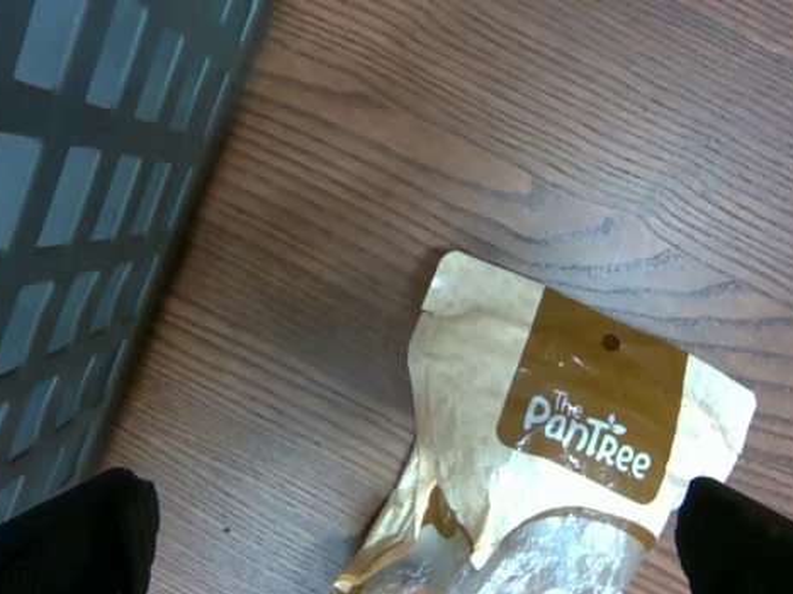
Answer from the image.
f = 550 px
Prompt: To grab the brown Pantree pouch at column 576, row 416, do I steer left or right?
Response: Right

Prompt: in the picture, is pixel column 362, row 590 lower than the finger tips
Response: Yes

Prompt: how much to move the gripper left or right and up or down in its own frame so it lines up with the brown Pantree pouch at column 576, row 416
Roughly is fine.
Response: 6 centimeters to the right, 6 centimeters down

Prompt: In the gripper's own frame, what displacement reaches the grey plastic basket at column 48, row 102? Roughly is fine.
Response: 7 centimeters to the left, 6 centimeters up, 5 centimeters forward

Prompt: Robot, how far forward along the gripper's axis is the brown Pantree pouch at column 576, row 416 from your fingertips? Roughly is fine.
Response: 10 centimeters

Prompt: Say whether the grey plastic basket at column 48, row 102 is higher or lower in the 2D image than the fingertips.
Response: Higher

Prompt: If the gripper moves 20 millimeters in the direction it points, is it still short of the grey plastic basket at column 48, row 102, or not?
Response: Yes

